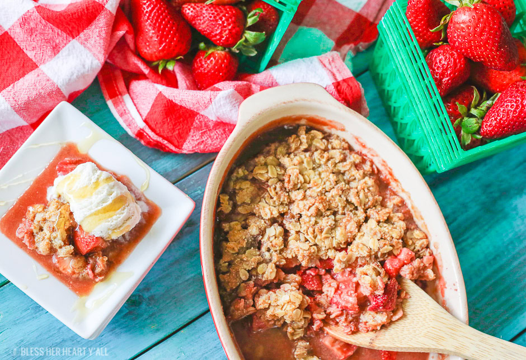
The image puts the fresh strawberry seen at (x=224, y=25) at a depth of 440 mm.
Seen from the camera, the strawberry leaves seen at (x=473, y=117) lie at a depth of 447 mm.
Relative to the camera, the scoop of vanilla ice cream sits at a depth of 414 mm.
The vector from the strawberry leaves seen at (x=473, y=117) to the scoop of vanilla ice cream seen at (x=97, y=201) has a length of 266 mm.
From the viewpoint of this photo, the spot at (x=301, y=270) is 436 mm away.
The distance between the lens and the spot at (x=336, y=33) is 494 mm.
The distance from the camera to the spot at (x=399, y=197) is 452 mm.
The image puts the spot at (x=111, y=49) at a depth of 457 mm.
